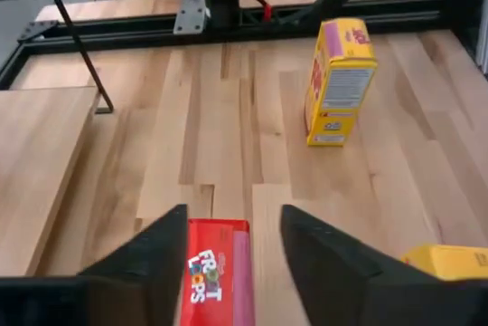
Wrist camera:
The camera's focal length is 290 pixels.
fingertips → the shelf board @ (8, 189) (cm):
30.7
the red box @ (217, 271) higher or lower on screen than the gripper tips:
lower
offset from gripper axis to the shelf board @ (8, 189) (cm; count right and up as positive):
[-22.8, -7.7]
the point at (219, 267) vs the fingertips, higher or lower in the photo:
lower
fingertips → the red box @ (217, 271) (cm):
6.9
